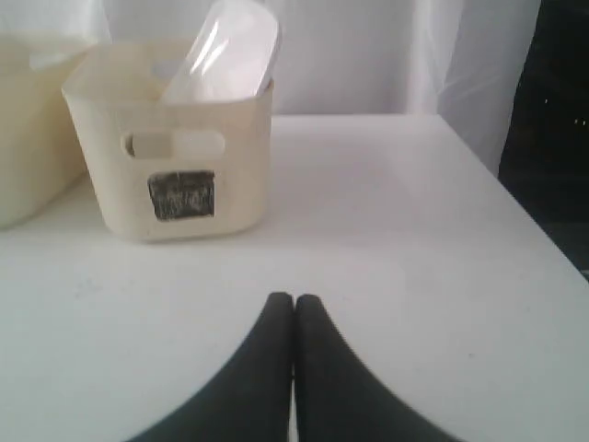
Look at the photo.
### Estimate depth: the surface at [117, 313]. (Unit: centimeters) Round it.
The depth is 37 cm.

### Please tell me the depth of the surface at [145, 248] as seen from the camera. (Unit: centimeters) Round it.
The surface at [145, 248] sits about 45 cm away.

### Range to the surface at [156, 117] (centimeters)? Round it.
Close to 36 cm.

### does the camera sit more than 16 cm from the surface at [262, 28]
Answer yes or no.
yes

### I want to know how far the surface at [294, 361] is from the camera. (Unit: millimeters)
Roughly 100 mm.

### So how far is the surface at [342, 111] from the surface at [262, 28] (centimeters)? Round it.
approx 41 cm

